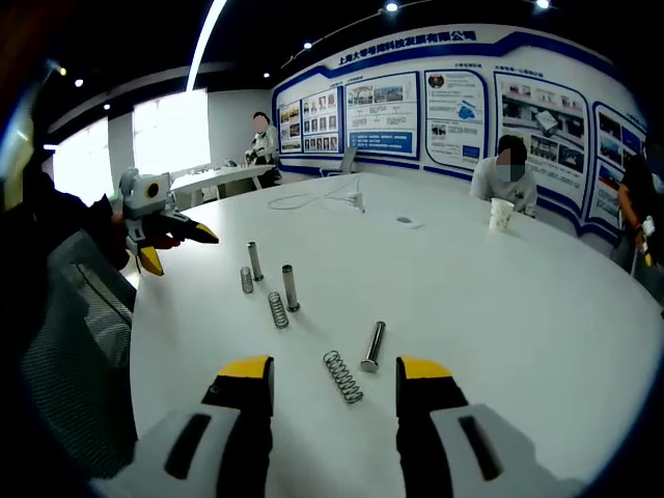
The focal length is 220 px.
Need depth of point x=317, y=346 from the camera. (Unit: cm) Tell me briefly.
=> Relative to the camera, point x=317, y=346 sits at a depth of 20.9 centimetres.
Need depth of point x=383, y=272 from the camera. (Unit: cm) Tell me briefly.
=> Relative to the camera, point x=383, y=272 sits at a depth of 32.5 centimetres.
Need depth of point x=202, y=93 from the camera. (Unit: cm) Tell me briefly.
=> Relative to the camera, point x=202, y=93 sits at a depth of 290.9 centimetres.
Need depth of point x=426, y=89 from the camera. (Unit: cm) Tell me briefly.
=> Relative to the camera, point x=426, y=89 sits at a depth of 163.0 centimetres.
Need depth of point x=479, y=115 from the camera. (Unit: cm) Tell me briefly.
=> Relative to the camera, point x=479, y=115 sits at a depth of 136.4 centimetres.
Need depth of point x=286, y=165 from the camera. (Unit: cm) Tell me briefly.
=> Relative to the camera, point x=286, y=165 sits at a depth of 432.3 centimetres.
